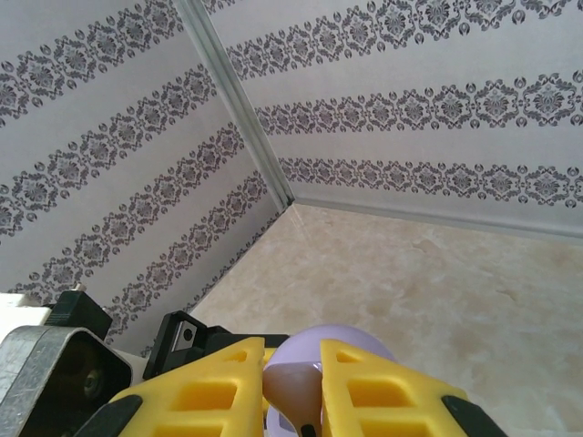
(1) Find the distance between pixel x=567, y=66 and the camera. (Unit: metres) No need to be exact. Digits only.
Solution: 0.41
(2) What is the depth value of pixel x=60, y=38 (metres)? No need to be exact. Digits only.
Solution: 0.56
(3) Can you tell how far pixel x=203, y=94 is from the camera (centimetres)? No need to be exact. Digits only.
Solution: 75
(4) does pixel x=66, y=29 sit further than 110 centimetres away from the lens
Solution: No
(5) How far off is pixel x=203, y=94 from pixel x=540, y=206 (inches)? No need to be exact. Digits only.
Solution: 26
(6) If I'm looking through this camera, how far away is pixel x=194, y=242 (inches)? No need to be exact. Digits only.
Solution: 31
